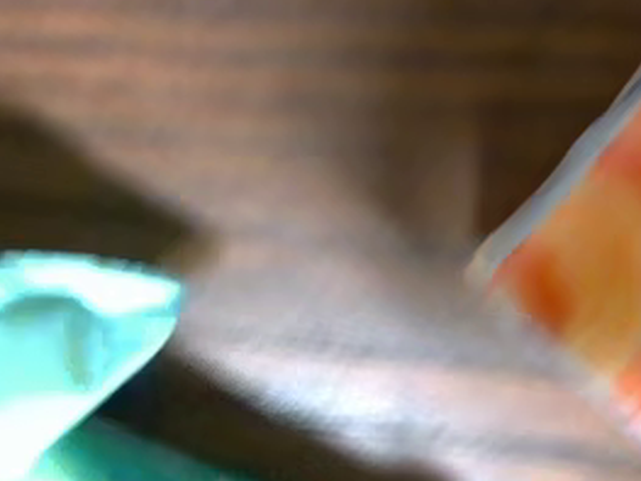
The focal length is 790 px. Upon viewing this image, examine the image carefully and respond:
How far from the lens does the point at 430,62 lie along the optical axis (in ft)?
0.424

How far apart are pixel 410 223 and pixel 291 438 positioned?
0.045 metres

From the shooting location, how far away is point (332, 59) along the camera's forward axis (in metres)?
0.132

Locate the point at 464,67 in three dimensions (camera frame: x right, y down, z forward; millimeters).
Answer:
(24, -28, 128)

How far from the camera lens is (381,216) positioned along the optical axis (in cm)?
13.5

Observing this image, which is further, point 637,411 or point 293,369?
point 293,369

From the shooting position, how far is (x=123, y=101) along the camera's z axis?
13.8cm

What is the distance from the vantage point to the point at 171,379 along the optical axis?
14.5 cm

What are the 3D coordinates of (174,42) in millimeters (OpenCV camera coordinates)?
(-23, -32, 136)

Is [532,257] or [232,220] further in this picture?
[232,220]

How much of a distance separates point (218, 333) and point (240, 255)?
15 millimetres

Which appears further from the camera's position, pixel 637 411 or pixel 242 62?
pixel 242 62

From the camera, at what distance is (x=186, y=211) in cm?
14.0

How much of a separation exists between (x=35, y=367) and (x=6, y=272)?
0.048 ft

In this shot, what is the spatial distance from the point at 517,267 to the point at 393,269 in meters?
0.041

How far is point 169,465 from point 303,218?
4.9cm

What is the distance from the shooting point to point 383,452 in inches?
5.57

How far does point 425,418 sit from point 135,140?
0.069 meters

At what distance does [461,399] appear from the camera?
13.8 centimetres

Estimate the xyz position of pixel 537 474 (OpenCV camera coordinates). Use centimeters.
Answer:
(3.9, 4.3, 13.8)

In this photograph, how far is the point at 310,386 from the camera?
0.464 feet
